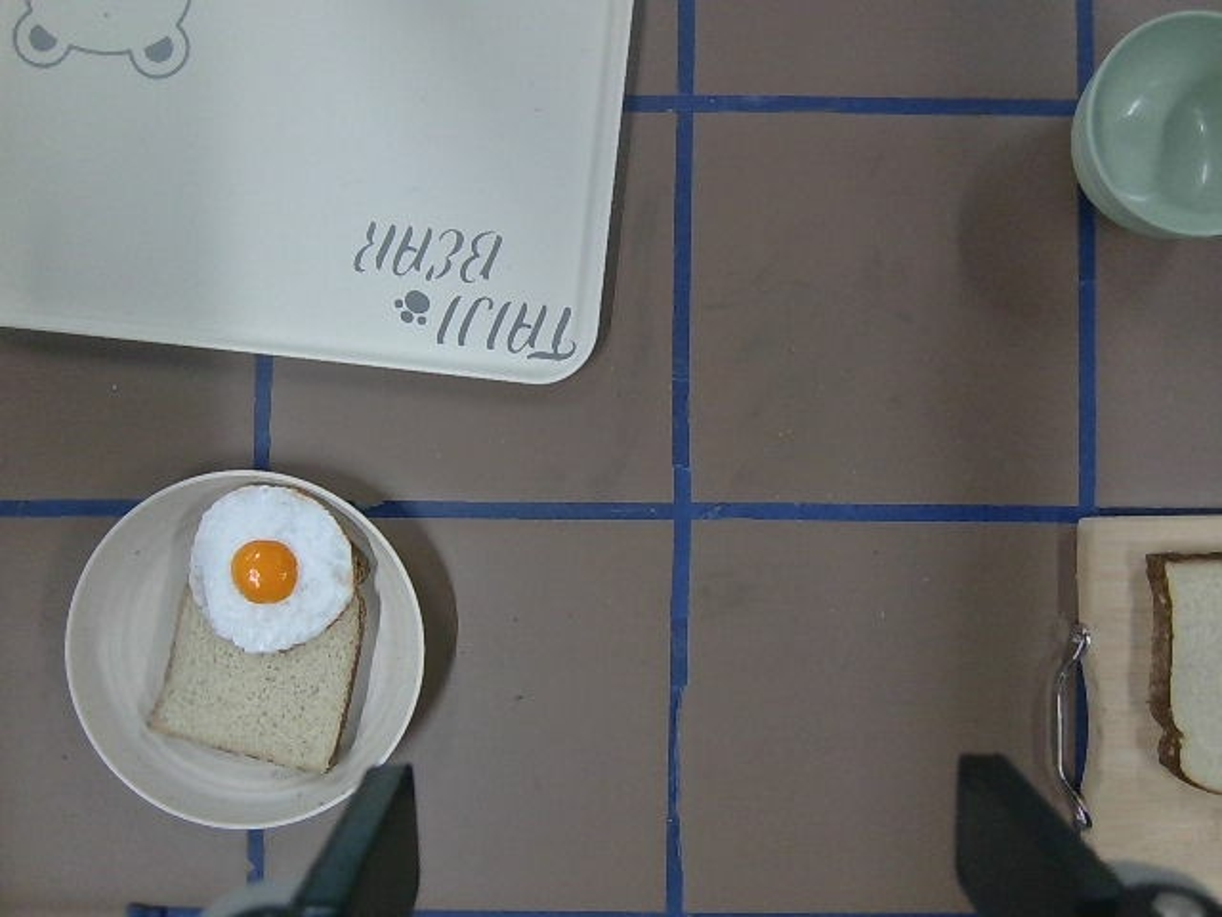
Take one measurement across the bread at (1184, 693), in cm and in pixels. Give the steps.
Physical span ≈ 12.5 cm
Endpoints: (1184, 554), (1184, 780)
Apparent span = 780 − 554 = 226 px
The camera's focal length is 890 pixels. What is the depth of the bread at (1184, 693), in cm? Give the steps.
Depth = focal length × physical span / apparent span = 890 × 12.5 / 226 = 49.2 cm
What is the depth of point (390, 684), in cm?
51.5
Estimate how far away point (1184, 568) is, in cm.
49.2
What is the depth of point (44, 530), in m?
0.518
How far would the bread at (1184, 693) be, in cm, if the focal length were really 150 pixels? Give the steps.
Depth = focal length × physical span / apparent span = 150 × 12.5 / 226 = 8.3 cm
